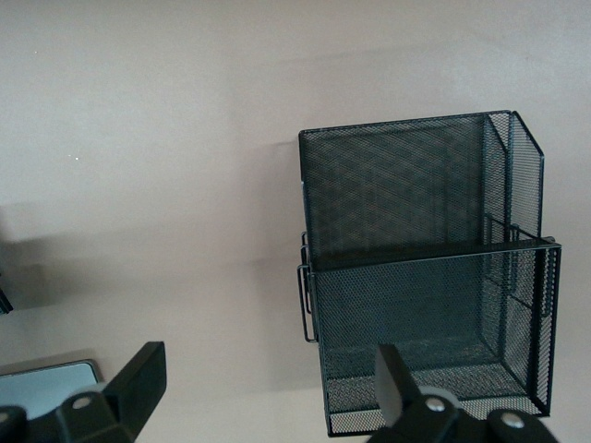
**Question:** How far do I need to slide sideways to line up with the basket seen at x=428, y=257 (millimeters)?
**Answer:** Close to 137 millimeters to the right.

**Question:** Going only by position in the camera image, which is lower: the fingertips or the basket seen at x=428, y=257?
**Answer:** In the camera image, the fingertips appear lower than the basket seen at x=428, y=257.

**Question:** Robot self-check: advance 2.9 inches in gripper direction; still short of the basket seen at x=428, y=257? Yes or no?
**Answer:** Yes.

